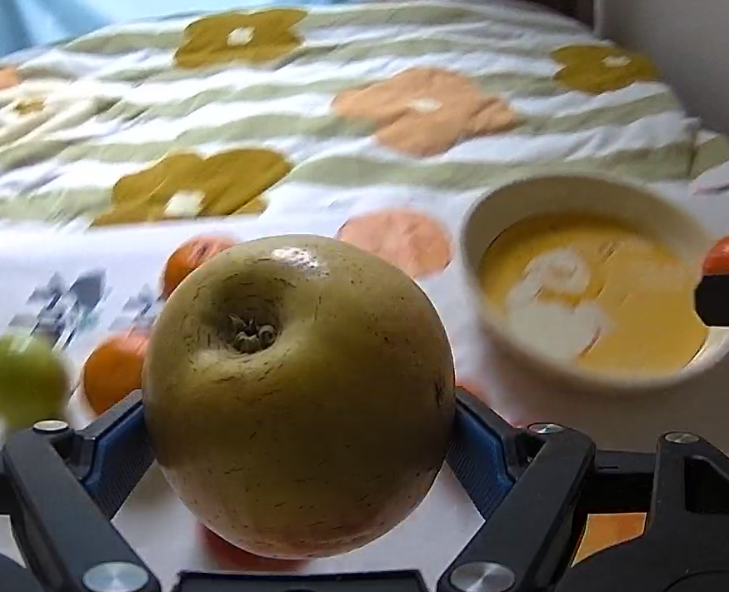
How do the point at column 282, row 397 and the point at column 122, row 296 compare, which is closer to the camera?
point at column 282, row 397

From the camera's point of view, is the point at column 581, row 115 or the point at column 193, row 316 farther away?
point at column 581, row 115

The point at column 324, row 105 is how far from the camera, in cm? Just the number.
96.5

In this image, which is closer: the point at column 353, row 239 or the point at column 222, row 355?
point at column 222, row 355

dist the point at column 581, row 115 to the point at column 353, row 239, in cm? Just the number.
66.5

